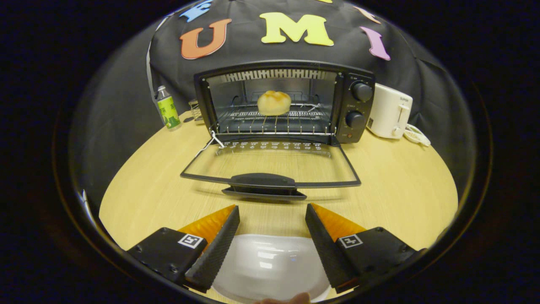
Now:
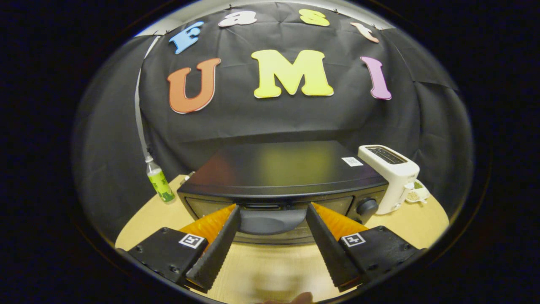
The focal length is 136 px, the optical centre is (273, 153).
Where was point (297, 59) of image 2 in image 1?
[301, 19]
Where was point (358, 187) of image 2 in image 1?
[341, 66]
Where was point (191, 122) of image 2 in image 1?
[201, 64]
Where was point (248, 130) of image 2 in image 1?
hidden
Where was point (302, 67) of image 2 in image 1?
[305, 25]
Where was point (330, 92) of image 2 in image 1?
[331, 43]
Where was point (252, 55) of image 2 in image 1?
[260, 15]
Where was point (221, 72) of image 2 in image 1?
[231, 27]
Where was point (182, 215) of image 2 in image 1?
[185, 133]
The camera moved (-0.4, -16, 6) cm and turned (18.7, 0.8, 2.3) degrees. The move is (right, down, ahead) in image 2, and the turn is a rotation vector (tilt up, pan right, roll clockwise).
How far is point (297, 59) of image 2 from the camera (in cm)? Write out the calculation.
In image 1: (301, 19)
Lens distortion: too large to triangulate
Depth by eye ≈ 46.6 cm
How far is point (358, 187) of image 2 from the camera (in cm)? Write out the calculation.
In image 1: (341, 66)
Lens distortion: too large to triangulate
Depth by eye ≈ 14.1 cm
